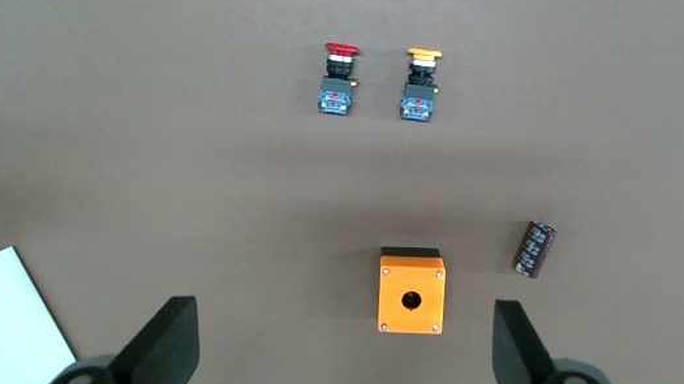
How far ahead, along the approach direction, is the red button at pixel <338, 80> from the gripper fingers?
40.8 centimetres
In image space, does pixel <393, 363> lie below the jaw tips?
yes
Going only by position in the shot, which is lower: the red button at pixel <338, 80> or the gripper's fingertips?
the gripper's fingertips
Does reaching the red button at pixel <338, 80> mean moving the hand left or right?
left
